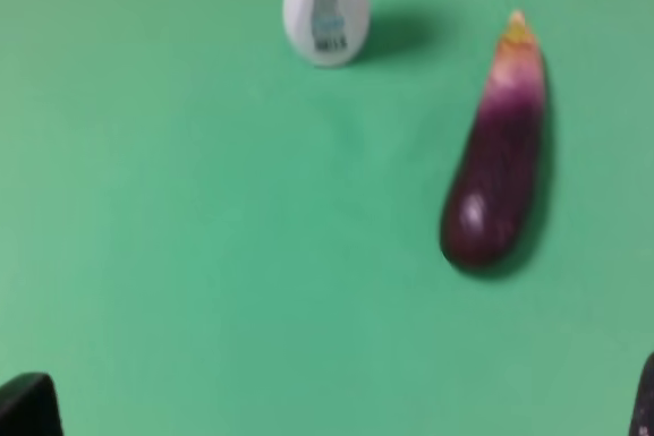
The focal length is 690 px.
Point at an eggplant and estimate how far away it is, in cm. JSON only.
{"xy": [495, 163], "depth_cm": 34.0}
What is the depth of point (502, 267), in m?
0.361
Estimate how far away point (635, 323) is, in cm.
34.6
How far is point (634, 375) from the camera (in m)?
0.337
